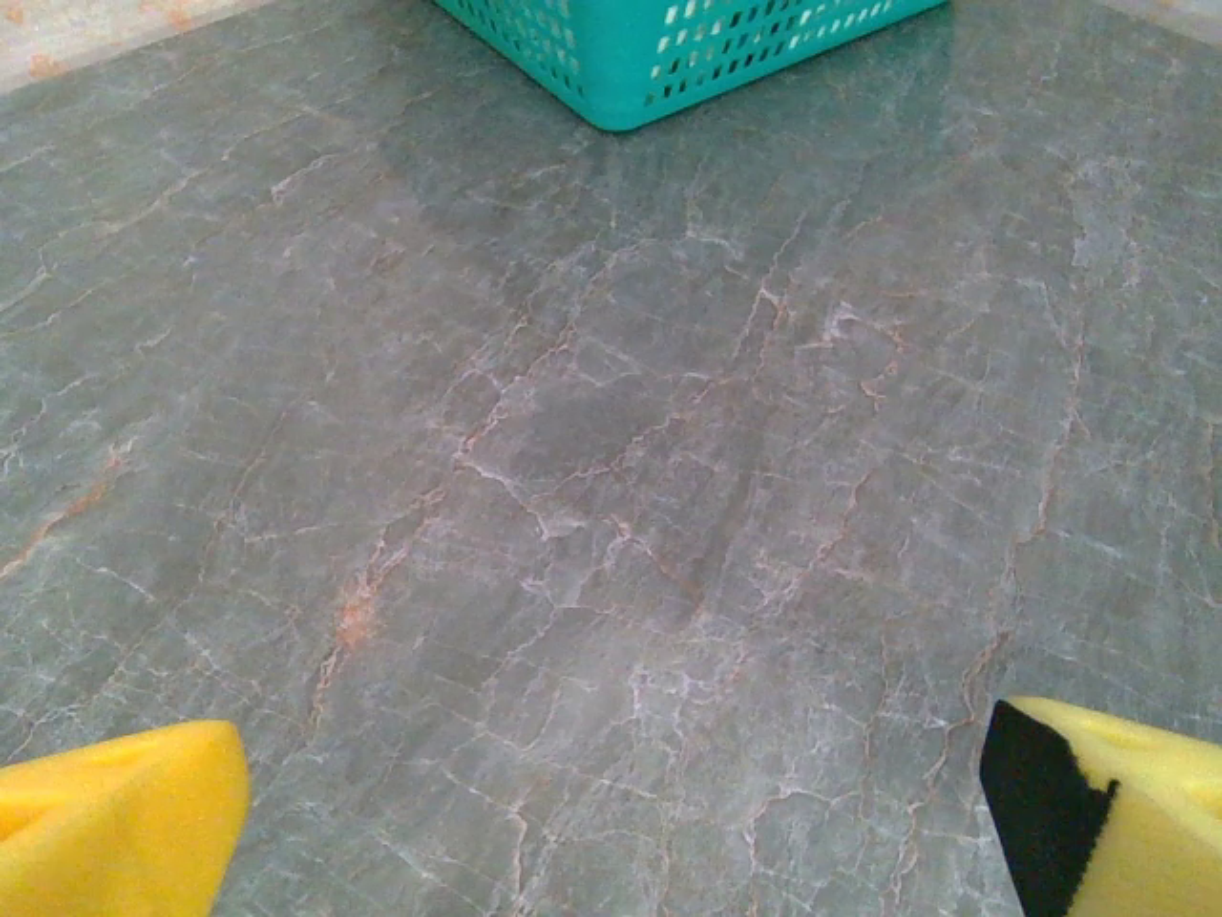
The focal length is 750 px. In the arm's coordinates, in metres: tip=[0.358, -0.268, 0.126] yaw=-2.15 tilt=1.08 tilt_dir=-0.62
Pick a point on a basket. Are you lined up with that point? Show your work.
Basket: at (625, 62)
Going straight down, the gripper lands at: (584, 869)
Offset right in the image ≈ 0.011 m
Offset up in the image ≈ 0.301 m
Image right, in the arm's axes = (cos(yaw), sin(yaw)) = (cos(-2.15), sin(-2.15)) = (-0.547, -0.837)
Image up, in the arm's axes = (-sin(yaw), cos(yaw)) = (0.837, -0.547)
Move = offset right × image right + offset up × image up = 0.011 × (-0.547, -0.837) + 0.301 × (0.837, -0.547) = (0.246, -0.174) m
Target = tip + move = (0.358, -0.268) + (0.246, -0.174) = (0.604, -0.442) m
Length of the move = √(0.246² + (-0.174)²) = 0.301 m
Lined up (within 0.02 m)? 0.301 ≥ 0.02, so no
